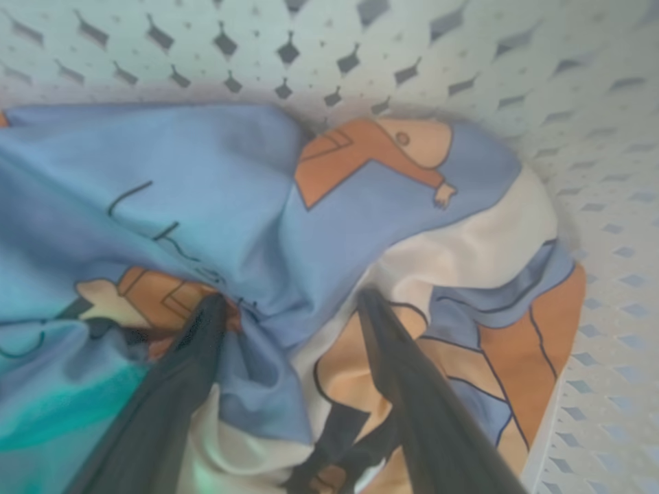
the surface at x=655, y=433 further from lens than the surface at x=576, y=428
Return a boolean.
false
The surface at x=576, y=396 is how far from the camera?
I'd estimate 12.9cm.
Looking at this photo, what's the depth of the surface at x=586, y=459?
About 12.7cm.
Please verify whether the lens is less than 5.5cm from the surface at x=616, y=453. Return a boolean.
false
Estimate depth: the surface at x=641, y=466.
It's about 11.0cm away.
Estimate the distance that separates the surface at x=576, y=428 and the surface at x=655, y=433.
2.7cm or so.
